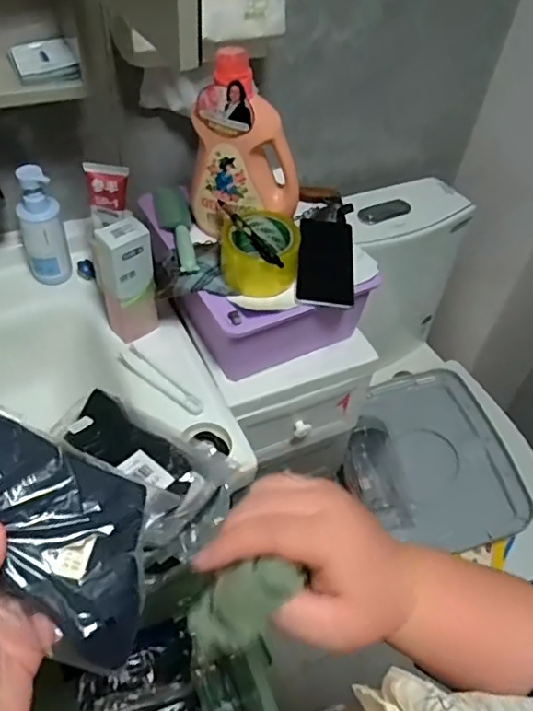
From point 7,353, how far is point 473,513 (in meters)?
0.80

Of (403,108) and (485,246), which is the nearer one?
(403,108)

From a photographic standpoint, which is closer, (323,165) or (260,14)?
(260,14)

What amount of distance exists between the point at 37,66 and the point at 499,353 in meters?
1.22

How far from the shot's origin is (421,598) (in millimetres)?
325

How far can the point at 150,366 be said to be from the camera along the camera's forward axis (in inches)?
30.91

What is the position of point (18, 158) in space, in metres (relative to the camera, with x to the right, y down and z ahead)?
(-0.352, -0.280, 0.824)

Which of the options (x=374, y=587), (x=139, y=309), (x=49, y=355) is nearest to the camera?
(x=374, y=587)

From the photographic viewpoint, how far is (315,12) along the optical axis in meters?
0.86

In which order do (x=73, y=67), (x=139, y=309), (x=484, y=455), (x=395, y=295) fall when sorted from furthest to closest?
(x=395, y=295) → (x=484, y=455) → (x=139, y=309) → (x=73, y=67)

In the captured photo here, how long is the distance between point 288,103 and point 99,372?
20.82 inches

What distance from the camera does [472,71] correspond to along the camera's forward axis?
1098 millimetres

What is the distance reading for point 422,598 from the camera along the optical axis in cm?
32.6

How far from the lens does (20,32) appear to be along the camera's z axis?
0.72 meters

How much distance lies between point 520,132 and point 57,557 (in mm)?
1161

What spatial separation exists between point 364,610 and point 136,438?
34.2 cm

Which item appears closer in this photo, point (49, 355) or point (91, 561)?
point (91, 561)

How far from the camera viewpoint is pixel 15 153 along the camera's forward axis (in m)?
0.82

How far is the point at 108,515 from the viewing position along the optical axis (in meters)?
0.31

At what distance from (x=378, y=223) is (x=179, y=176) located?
376 mm

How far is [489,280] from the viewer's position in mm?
1383

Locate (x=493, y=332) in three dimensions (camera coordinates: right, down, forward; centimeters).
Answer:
(56.9, -5.7, 145.9)

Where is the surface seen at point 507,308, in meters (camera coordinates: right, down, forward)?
(0.583, -0.113, 1.408)
